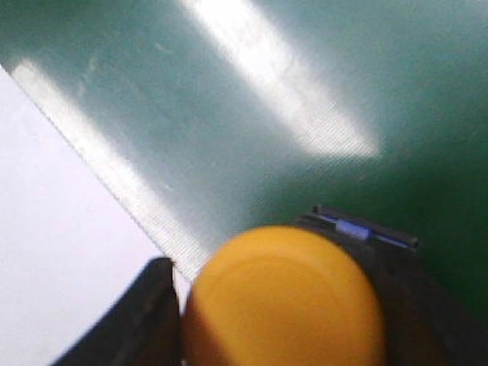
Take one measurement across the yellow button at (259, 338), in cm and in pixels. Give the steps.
True size ≈ 3.3 cm
Endpoints: (183, 338), (384, 338)
Size in the image = 384 − 183 = 201 px
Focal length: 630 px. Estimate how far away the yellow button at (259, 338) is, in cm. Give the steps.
Depth = focal length × true size ÷ size in the image = 630 × 3.3 ÷ 201 = 10.3 cm
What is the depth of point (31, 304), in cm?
30.7
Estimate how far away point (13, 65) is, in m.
0.239
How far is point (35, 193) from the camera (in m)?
0.310
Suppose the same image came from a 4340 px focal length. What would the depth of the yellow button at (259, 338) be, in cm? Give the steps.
Depth = focal length × true size ÷ size in the image = 4340 × 3.3 ÷ 201 = 71.3 cm
